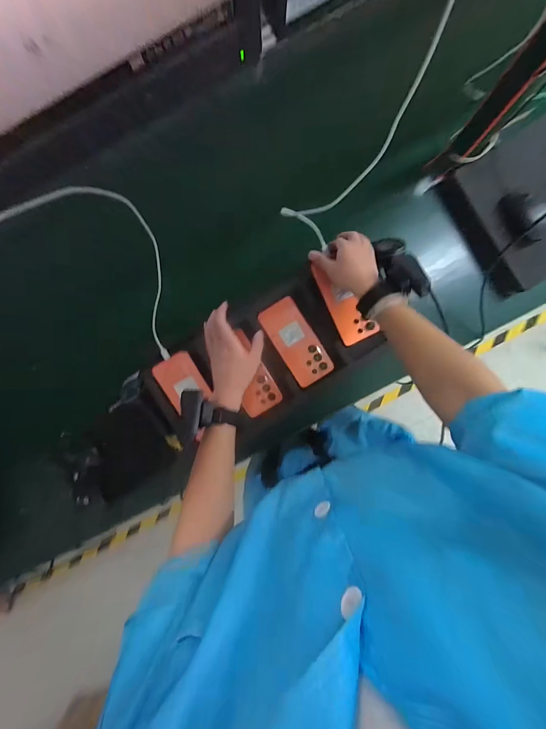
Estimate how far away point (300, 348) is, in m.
0.546
